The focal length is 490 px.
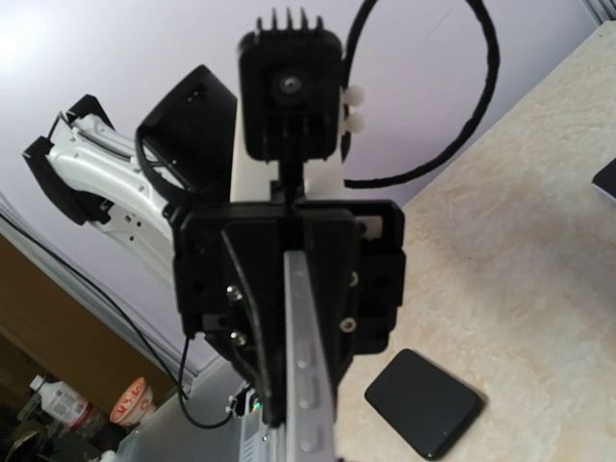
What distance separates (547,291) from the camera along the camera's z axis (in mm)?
423

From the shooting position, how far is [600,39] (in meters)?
0.682

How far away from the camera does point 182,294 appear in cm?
20.9

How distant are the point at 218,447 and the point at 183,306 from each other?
52.9 cm

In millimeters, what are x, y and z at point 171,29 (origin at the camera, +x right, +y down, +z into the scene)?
(-204, -314, 717)

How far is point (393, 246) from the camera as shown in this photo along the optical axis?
0.701ft

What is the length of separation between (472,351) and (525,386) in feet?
0.261

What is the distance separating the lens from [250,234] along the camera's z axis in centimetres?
18.1

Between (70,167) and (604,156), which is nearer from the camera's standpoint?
(70,167)

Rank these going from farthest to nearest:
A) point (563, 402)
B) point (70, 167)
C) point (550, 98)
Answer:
point (550, 98), point (70, 167), point (563, 402)

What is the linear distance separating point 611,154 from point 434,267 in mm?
247

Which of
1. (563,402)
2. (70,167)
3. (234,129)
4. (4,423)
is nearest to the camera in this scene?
(234,129)

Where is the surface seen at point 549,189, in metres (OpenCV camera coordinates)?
(0.283, -0.049, 0.530)

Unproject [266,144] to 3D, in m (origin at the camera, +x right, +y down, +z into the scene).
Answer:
(-0.014, -0.032, 0.177)

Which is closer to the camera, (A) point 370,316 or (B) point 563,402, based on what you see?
(A) point 370,316

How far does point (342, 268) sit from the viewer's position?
17.1 centimetres

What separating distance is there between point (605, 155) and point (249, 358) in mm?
486

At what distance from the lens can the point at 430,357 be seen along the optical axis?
482mm

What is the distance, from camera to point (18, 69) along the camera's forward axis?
0.714 metres

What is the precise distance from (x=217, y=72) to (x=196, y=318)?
0.608 m

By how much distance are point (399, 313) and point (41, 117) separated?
0.644 meters

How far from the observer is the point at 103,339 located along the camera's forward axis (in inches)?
63.37

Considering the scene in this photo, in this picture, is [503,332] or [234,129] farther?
[503,332]
